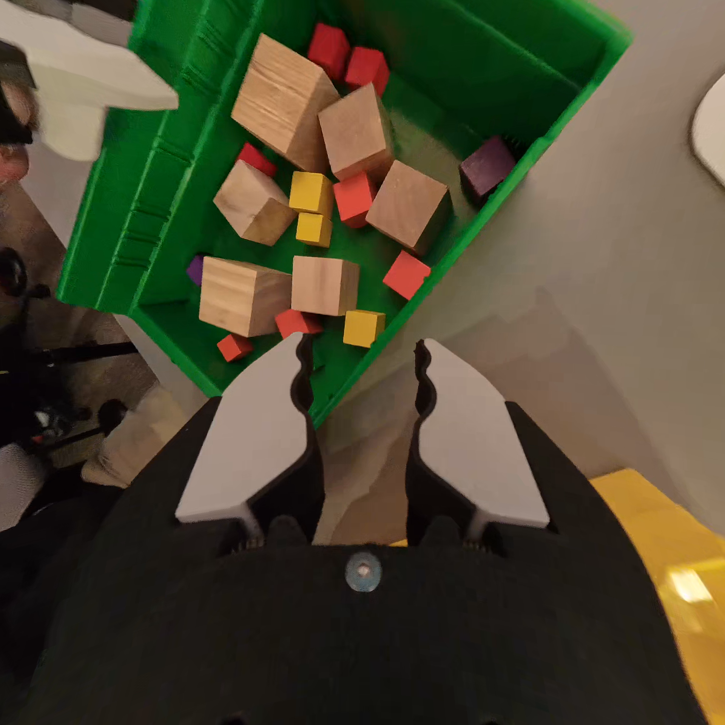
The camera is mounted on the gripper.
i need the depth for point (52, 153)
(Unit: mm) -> 347 mm.
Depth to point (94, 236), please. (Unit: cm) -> 21.4 cm.
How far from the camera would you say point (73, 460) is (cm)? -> 165.5 cm.
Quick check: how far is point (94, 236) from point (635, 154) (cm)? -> 35.3 cm.
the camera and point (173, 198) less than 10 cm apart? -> No.
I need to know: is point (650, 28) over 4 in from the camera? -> Yes.
